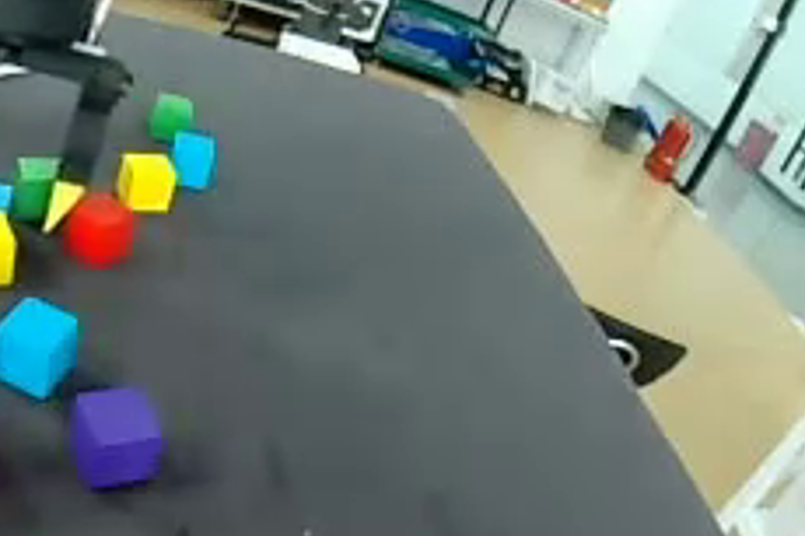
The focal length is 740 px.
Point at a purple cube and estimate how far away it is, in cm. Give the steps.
Pixel: (113, 418)
Opposite edges: (117, 390), (117, 485)
Apparent span = 485 − 390 = 95 px
Actual span ≈ 3.9 cm
Depth = focal length × actual span / apparent span = 740 × 3.9 / 95 = 30.4 cm
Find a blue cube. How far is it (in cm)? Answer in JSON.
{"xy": [36, 345], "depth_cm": 30.8}
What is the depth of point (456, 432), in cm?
40.9
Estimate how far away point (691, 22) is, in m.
4.35
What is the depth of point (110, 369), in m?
0.35
